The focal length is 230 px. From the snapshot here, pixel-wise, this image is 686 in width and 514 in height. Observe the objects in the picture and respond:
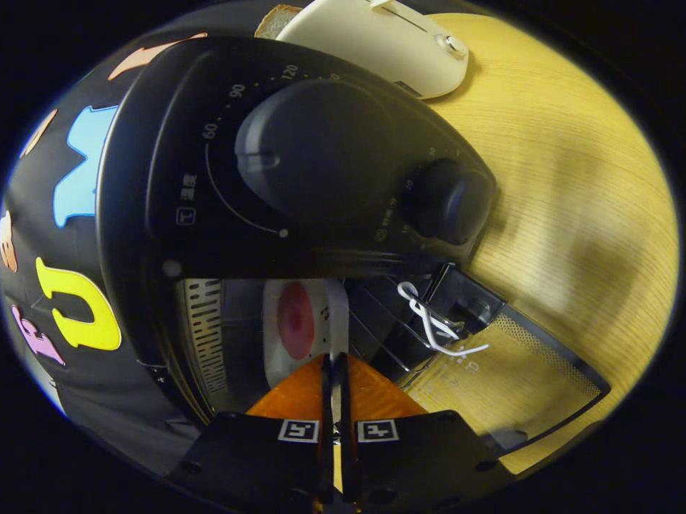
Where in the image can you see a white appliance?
(391, 43)

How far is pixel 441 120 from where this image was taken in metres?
0.08

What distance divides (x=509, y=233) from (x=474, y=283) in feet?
0.19

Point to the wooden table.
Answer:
(577, 178)

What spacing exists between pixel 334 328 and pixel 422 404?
0.13m

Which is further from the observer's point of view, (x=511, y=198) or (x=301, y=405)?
(x=511, y=198)

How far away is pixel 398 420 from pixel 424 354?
8.8 cm

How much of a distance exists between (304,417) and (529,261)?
0.541 ft

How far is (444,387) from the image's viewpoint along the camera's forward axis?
0.490 feet

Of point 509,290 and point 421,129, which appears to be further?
point 509,290

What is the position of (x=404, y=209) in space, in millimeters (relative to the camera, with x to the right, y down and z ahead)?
(24, -21, 87)

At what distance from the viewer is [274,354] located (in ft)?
0.77

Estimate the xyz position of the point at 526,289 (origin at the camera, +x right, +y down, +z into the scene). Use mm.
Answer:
(123, 24, 116)

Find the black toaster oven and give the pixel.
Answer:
(306, 163)

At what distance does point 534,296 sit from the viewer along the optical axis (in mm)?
110

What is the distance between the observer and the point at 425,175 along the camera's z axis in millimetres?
80

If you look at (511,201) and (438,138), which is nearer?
(438,138)

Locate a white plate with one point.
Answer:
(306, 299)

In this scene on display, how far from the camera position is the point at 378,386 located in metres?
0.10

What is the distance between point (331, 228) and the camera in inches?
3.03

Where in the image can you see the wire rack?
(377, 322)

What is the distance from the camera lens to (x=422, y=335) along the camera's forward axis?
0.466 ft
